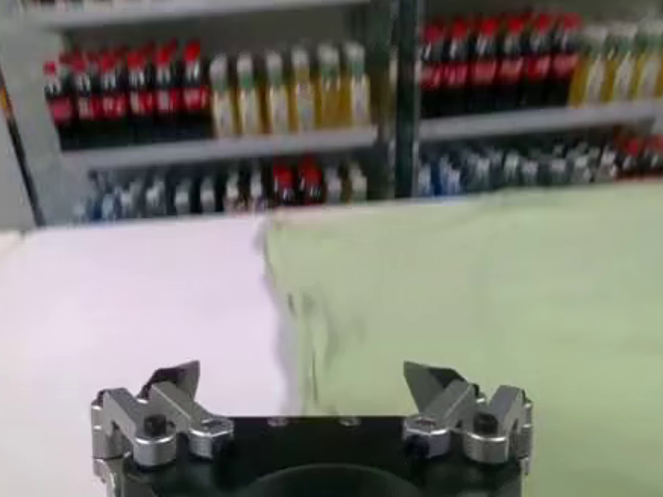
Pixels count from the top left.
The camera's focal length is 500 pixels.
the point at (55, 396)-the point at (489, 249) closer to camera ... The point at (55, 396)
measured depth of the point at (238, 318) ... 371 millimeters
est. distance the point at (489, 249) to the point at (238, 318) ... 227 millimeters
